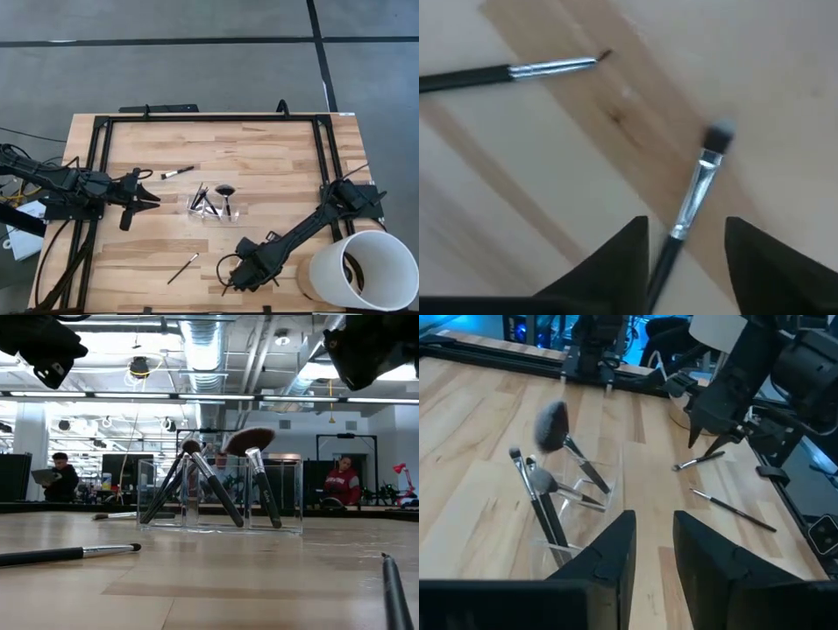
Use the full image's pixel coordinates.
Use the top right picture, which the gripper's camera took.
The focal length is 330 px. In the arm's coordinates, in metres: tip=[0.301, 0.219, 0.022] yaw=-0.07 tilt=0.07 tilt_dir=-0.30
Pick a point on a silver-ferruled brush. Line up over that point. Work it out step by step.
Silver-ferruled brush: pixel (697, 186)
Where the gripper would land: (677, 191)
Offset right in the picture: about 0.009 m
Offset up in the picture: about 0.002 m
Picture right, in the arm's axes = (cos(yaw), sin(yaw)) = (cos(-0.07), sin(-0.07)) = (0.998, -0.070)
Picture up, in the arm's axes = (-sin(yaw), cos(yaw)) = (0.070, 0.998)
Move = offset right * picture right + offset up * picture up = 0.009 * (0.998, -0.070) + 0.002 * (0.070, 0.998) = (0.009, 0.001) m
Goal = tip + move = (0.301, 0.219) + (0.009, 0.001) = (0.310, 0.220) m
Distance to move = sqrt(0.009^2 + 0.001^2) = 0.009 m
Lined up already (within 0.02 m)? 0.009 < 0.02, so yes
